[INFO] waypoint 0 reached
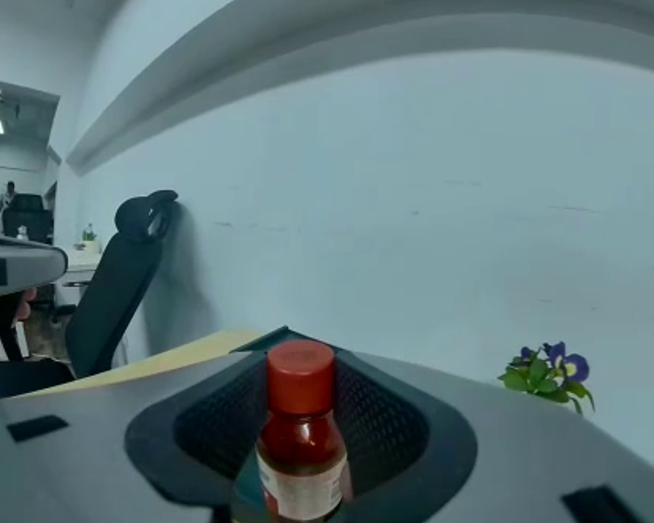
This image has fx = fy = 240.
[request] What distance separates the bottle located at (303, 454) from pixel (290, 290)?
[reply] Around 40.2cm
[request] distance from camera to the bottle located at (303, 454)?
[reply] Around 10.8cm
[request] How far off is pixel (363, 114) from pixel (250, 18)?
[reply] Around 38.1cm
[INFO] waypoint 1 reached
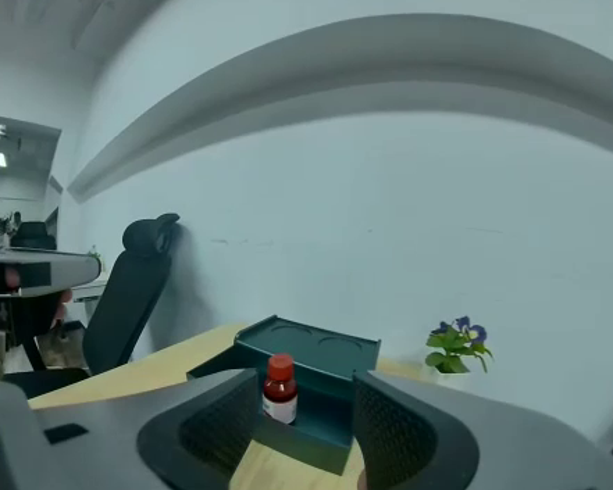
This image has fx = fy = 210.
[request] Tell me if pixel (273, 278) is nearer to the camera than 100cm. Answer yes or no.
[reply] Yes
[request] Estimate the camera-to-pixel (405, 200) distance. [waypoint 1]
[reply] Around 44.6cm
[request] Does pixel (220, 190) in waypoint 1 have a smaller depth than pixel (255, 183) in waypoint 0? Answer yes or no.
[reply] No
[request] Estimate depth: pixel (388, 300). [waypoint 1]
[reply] Around 45.0cm
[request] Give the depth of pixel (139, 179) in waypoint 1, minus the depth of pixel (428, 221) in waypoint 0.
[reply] 54.1cm
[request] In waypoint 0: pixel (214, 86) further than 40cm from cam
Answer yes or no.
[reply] Yes
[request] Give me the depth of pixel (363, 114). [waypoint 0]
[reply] Around 39.9cm
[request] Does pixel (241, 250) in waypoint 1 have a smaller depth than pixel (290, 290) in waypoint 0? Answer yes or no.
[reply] No
